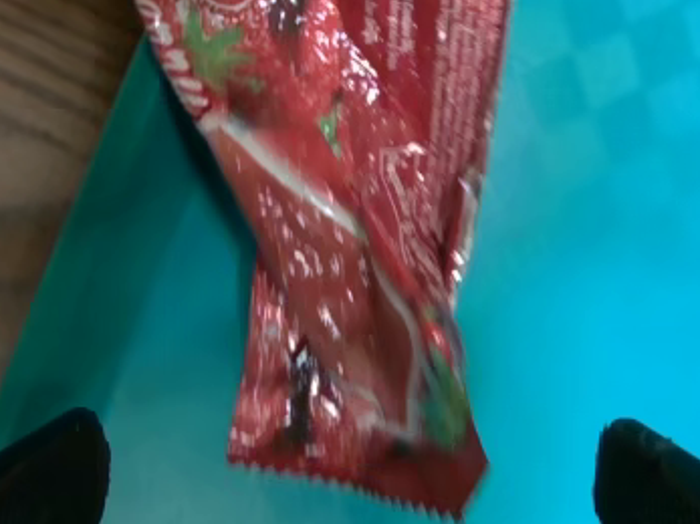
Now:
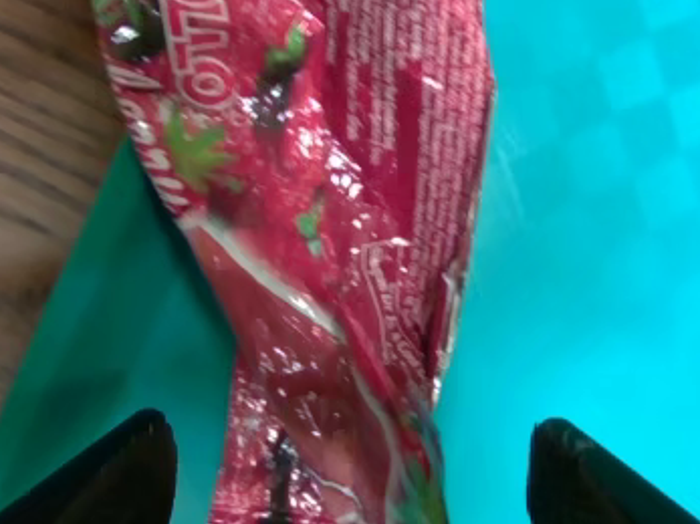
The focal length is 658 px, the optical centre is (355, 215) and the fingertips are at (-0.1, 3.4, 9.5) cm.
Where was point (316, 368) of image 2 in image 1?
[338, 270]
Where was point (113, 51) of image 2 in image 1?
out of view
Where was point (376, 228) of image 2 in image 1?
[392, 134]
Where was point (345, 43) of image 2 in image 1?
out of view
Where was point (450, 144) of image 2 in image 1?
[468, 45]
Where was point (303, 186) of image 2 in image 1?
[321, 90]
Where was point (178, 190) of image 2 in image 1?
[198, 91]
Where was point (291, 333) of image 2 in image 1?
[313, 234]
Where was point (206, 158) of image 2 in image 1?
[225, 58]
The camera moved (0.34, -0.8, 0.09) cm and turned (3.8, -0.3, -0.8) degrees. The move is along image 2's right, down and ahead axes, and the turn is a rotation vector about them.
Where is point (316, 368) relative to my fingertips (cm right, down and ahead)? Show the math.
Same point in image 1: (338, 270)
Lens distortion: small
Without the rotation = (338, 270) rotated by (-3.8, 0.3, 0.8) degrees = (340, 314)
Parallax in y = 314 - 368 = -54 px
Pixels from centre = 314 - 215 = 99 px
Depth = (focal length * move down - pixels from centre * move ahead) / parallax = (658 * (-0.8) - 99 * 0.09) / (-54) = (-526.4 - 8.91) / (-54) = -535.31 / (-54) = 9.9 cm
Right of the camera = (x - centre x) * depth / focal length = (316 - 355) * 9.9 / 658 = -0.6 cm
Down from the camera = (y - centre y) * depth / focal length = (368 - 215) * 9.9 / 658 = 2.3 cm
Offset = (right, down, depth) - fingertips = (-0.6, 2.3, 9.9) - (-0.1, 3.4, 9.5) = (-0.5, -1.1, 0.4) cm
Between the fingers? maybe
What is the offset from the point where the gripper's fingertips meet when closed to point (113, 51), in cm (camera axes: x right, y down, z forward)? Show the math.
Same point in image 1: out of view, so can't triangulate
Estimated depth ~ 8.7 cm
Right of the camera = (x - centre x) * depth / focal length = (113 - 355) * 8.7 / 658 = -3.2 cm
Down from the camera = (y - centre y) * depth / focal length = (51 - 215) * 8.7 / 658 = -2.2 cm
Offset = (right, down, depth) - fingertips = (-3.2, -2.2, 8.7) - (-0.1, 3.4, 9.5) = (-3.1, -5.6, -0.8) cm
Between the fingers? no
